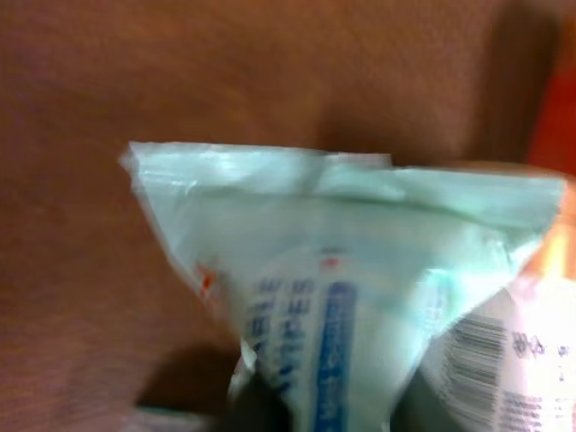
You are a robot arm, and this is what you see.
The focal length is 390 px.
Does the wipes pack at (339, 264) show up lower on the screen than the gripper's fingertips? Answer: no
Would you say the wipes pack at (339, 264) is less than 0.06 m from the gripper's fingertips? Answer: yes
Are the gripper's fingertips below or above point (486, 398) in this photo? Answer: above
